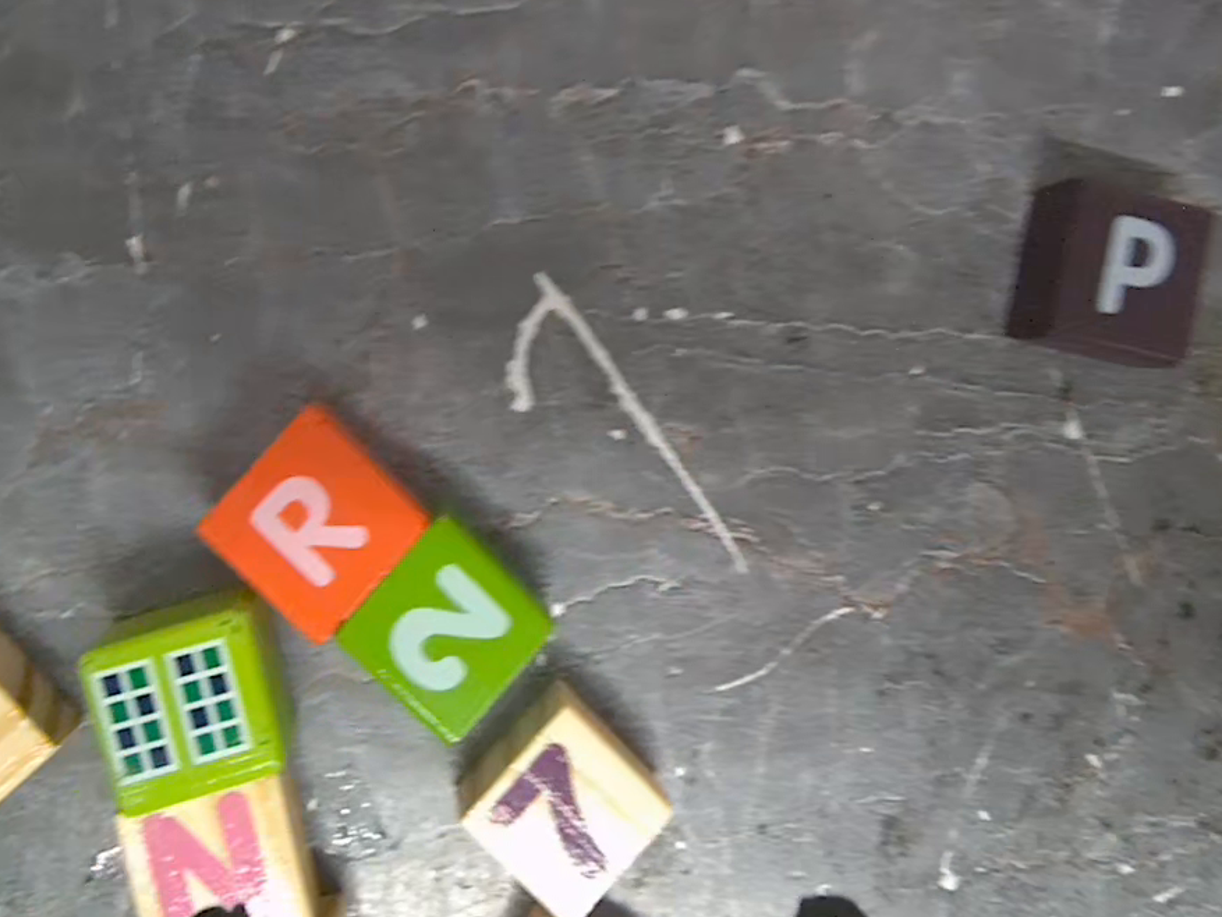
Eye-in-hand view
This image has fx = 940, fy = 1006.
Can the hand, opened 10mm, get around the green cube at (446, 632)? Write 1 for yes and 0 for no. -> 0
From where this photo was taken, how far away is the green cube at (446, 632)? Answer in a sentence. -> The distance from the camera to the green cube at (446, 632) comes out to 169mm.
